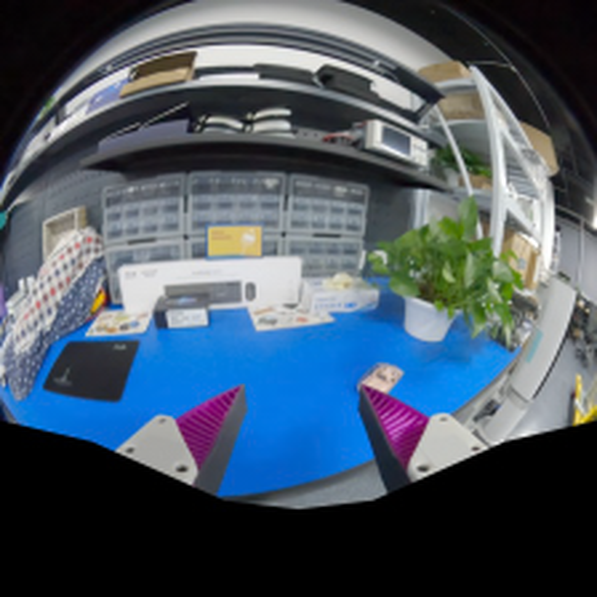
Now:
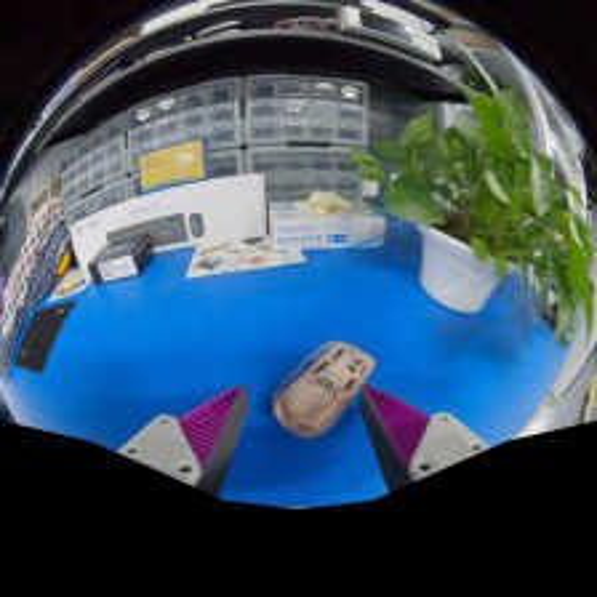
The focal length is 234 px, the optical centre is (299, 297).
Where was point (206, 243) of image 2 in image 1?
[255, 306]
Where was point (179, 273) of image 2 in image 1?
[245, 327]
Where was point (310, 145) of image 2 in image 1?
[328, 236]
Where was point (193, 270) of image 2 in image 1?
[258, 325]
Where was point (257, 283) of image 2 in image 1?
[311, 334]
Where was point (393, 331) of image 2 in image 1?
[396, 354]
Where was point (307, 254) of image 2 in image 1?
[334, 315]
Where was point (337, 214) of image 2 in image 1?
[350, 289]
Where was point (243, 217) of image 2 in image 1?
[285, 288]
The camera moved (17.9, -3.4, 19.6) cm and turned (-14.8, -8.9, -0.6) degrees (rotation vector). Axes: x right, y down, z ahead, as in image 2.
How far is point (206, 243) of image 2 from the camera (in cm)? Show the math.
Same point in image 1: (255, 306)
Lens distortion: too large to triangulate
Estimated depth: about 47.1 cm
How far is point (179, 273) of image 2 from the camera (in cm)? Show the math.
Same point in image 1: (245, 327)
Lens distortion: too large to triangulate
Estimated depth: about 38.5 cm
